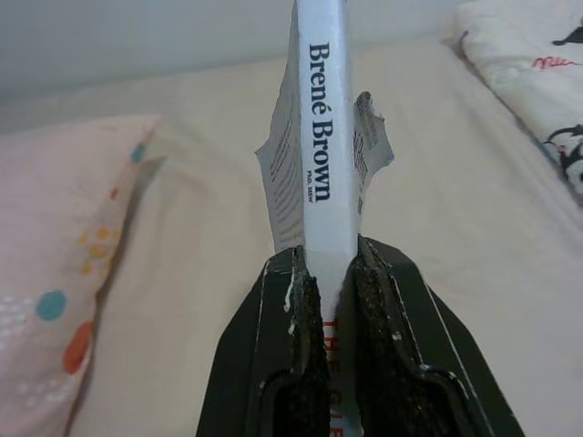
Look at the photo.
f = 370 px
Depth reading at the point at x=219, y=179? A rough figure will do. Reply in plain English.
Around 57 cm.
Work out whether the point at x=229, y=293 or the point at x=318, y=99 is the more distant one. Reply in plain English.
The point at x=229, y=293 is more distant.
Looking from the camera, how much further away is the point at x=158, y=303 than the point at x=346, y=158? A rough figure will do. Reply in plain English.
My estimate is 35 cm.
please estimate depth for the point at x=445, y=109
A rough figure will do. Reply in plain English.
Somewhere near 64 cm.
